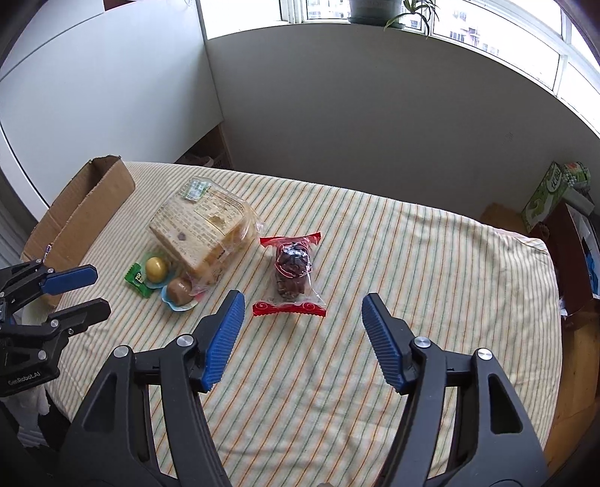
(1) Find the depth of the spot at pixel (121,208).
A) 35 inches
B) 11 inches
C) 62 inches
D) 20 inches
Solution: B
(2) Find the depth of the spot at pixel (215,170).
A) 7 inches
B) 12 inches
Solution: B
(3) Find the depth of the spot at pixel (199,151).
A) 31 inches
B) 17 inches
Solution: A
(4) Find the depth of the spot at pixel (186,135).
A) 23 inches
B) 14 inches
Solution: A
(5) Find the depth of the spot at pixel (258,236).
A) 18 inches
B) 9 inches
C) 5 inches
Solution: B
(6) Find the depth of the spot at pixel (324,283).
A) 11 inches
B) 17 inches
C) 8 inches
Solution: C
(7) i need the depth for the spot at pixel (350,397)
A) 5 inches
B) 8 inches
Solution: A
